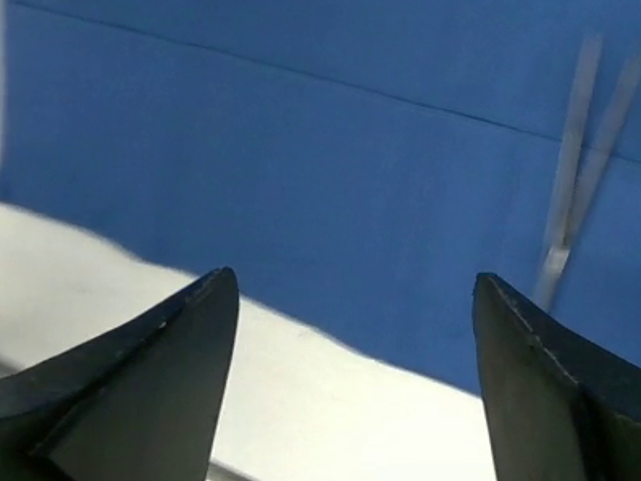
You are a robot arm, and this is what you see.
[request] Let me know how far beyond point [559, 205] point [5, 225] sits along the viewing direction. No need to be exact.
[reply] Roughly 18cm
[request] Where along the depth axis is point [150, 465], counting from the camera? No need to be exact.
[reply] Roughly 10cm
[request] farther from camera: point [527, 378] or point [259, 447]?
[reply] Point [259, 447]
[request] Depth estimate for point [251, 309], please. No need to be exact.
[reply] Roughly 36cm
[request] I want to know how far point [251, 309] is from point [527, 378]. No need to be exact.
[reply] Roughly 28cm
